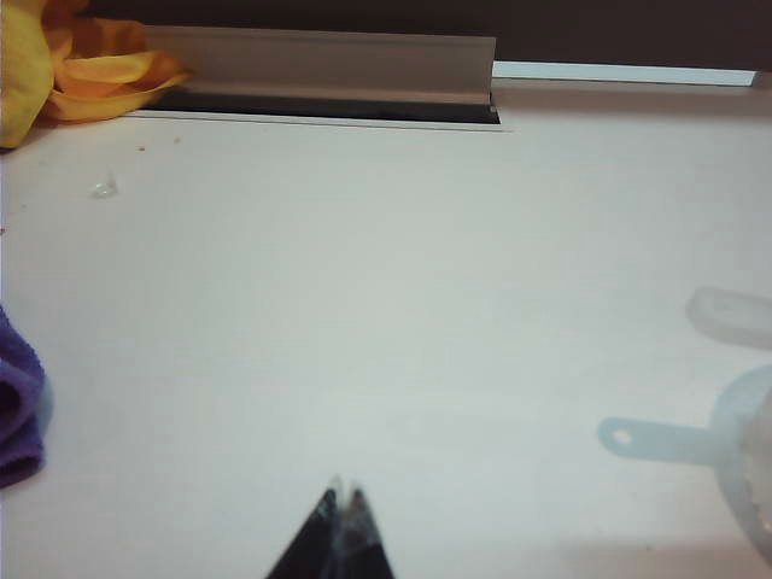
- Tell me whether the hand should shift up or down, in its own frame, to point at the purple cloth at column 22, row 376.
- Down.
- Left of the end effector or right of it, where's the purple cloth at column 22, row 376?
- Left.
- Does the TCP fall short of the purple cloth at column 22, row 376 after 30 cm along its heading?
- No.
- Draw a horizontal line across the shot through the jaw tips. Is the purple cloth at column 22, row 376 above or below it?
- Above.
